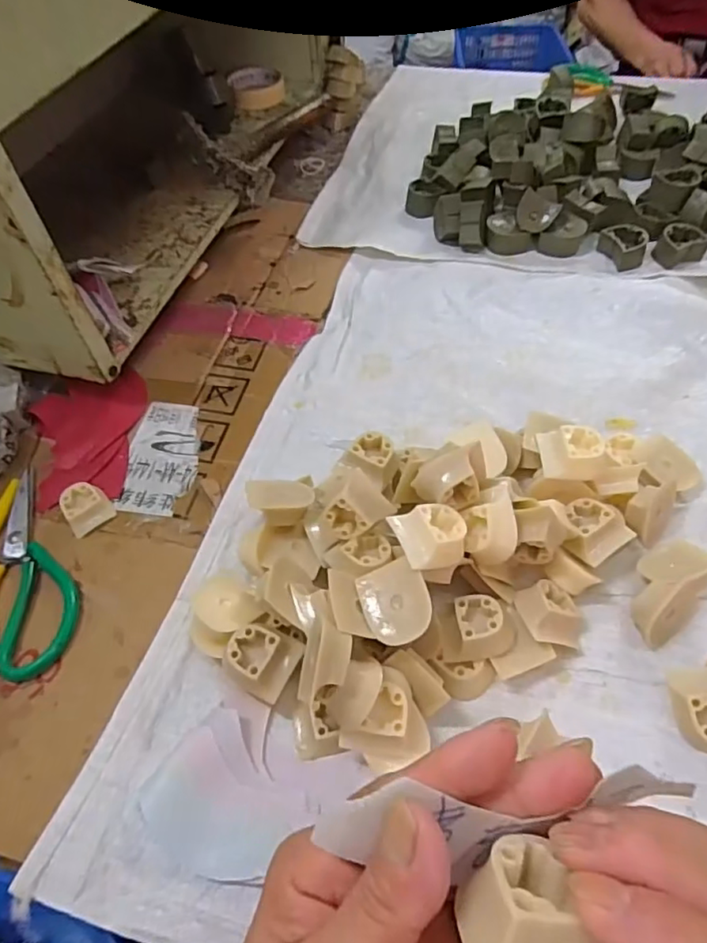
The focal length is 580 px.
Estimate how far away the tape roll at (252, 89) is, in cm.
84.1
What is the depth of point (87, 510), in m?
0.48
